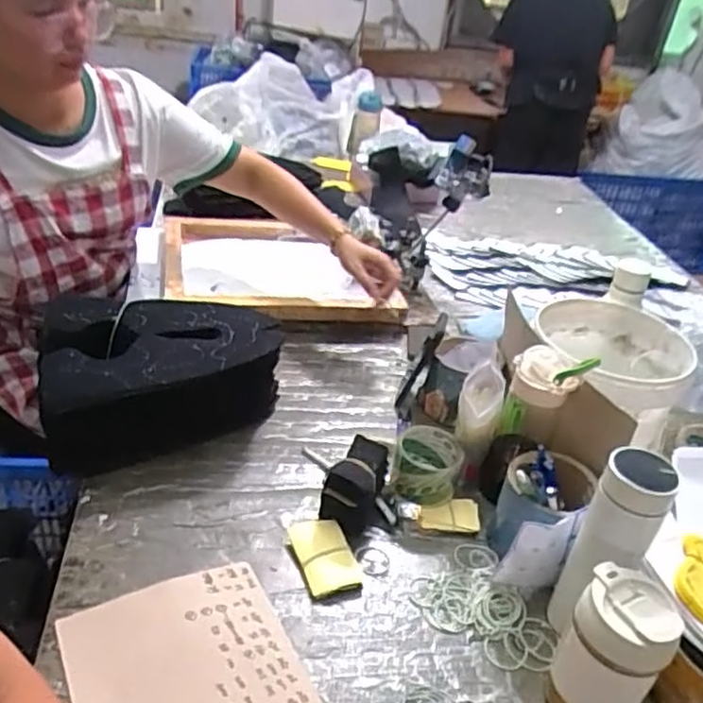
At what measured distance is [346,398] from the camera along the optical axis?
101.5 cm

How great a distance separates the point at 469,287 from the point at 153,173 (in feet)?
2.151

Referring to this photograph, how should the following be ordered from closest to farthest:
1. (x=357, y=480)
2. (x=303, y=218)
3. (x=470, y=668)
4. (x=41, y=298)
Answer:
1. (x=470, y=668)
2. (x=357, y=480)
3. (x=41, y=298)
4. (x=303, y=218)

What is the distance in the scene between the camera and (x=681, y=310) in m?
1.279

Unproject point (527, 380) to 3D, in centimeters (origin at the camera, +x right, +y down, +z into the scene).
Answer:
(20.6, 3.4, 77.4)

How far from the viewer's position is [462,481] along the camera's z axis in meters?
0.853

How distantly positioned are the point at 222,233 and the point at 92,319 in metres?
0.529

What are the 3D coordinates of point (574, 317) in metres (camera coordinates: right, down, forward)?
(0.323, -0.050, 0.958)

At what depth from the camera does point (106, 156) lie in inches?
38.92

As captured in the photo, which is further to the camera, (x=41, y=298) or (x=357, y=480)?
(x=41, y=298)

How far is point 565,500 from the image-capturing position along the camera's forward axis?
2.578 ft

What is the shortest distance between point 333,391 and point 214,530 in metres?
0.325

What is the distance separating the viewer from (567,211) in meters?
1.788

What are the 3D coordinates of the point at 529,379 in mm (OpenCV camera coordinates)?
(208, 33, 774)

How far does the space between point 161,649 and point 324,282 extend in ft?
2.602

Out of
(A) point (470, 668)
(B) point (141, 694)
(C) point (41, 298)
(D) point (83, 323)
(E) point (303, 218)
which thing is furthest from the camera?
(E) point (303, 218)

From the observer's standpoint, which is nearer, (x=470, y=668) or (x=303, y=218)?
(x=470, y=668)

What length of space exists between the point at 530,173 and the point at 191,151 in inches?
51.37

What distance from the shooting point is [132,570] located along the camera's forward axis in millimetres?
707

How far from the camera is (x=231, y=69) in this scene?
2.590 m

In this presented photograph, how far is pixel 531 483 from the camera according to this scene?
2.341 ft

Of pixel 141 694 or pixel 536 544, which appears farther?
pixel 536 544

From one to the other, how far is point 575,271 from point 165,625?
44.60 inches
